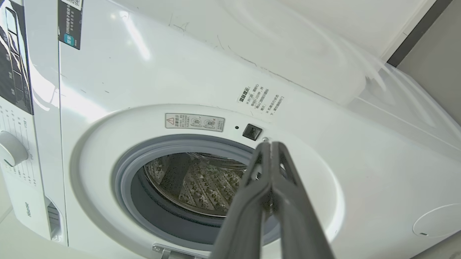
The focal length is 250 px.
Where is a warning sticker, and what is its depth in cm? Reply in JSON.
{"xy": [177, 120], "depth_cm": 33.9}
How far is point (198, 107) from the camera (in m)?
0.33
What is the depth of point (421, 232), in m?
0.47
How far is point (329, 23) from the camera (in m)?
0.81
